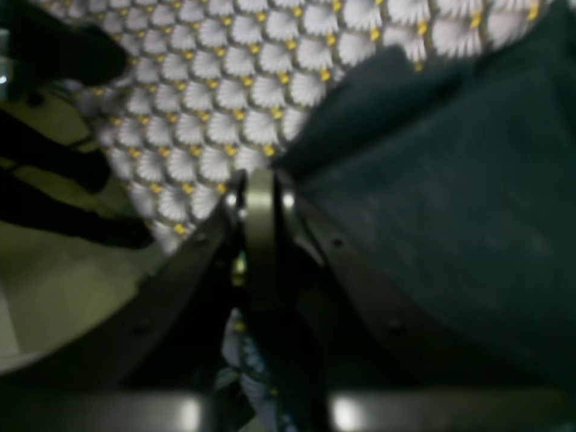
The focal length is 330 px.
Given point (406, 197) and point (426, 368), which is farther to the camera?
point (406, 197)

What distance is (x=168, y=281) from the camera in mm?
71

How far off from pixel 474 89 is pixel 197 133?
174 mm

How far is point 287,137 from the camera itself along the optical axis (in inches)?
8.34

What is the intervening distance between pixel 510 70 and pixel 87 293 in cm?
131.8

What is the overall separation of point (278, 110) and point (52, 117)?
1457 mm

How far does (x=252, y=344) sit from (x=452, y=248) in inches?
4.60

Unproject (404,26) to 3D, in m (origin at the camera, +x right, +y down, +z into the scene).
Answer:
(0.072, -0.118, 0.207)

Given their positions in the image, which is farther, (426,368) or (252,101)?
(252,101)

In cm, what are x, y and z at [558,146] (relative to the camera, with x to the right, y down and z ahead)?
(13.5, -3.5, 17.0)

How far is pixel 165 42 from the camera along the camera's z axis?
0.865ft

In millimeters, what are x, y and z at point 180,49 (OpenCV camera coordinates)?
(-86, -133, 257)

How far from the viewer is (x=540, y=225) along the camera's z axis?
0.165 meters

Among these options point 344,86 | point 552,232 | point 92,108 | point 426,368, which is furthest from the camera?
point 92,108

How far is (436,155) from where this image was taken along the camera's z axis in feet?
0.595

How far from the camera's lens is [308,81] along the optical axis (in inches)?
8.56

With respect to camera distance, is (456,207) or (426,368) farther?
(456,207)

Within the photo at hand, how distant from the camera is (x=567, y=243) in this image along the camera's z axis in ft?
0.525

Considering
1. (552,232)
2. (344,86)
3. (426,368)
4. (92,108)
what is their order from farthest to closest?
(92,108) > (344,86) > (552,232) > (426,368)

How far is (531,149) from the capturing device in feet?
0.567

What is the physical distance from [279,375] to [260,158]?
0.129 metres

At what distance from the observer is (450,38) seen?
0.644 feet

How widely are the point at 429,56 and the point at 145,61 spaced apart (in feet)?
0.704
